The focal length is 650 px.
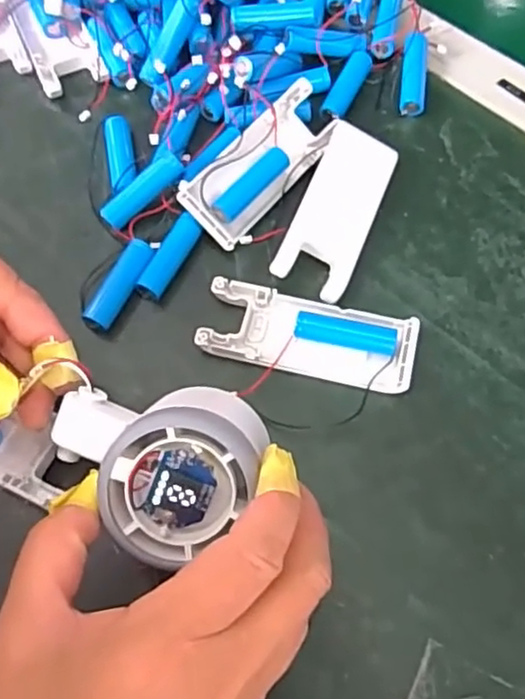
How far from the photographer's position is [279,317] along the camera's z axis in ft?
1.095

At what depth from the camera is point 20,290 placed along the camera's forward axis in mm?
266

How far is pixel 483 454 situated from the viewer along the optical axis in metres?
0.304

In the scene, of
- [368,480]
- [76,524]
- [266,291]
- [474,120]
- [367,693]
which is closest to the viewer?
[76,524]

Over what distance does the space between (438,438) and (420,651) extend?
9.4 cm

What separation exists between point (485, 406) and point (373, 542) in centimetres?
8.7

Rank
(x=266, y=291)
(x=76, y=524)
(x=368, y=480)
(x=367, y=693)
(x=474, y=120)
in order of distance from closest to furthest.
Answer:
(x=76, y=524)
(x=367, y=693)
(x=368, y=480)
(x=266, y=291)
(x=474, y=120)

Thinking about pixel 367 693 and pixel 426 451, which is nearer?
pixel 367 693

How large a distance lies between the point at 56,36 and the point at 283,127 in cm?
16.3

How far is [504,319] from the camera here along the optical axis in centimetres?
33.0

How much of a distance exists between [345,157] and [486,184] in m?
0.083

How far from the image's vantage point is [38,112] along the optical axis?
39.4 centimetres

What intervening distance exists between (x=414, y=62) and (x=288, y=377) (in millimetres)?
207

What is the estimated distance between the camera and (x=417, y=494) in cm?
29.6

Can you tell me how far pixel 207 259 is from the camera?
34.7 cm

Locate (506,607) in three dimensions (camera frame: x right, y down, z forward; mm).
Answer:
(106, 112, 277)

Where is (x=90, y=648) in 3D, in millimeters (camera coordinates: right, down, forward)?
(-51, 89, 197)

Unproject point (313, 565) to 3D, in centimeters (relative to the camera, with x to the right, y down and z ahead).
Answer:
(1.7, 7.2, 21.5)

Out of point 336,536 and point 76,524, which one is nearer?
point 76,524

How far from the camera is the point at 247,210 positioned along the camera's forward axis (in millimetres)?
349

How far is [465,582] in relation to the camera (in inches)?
11.07

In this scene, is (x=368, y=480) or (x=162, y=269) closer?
(x=368, y=480)
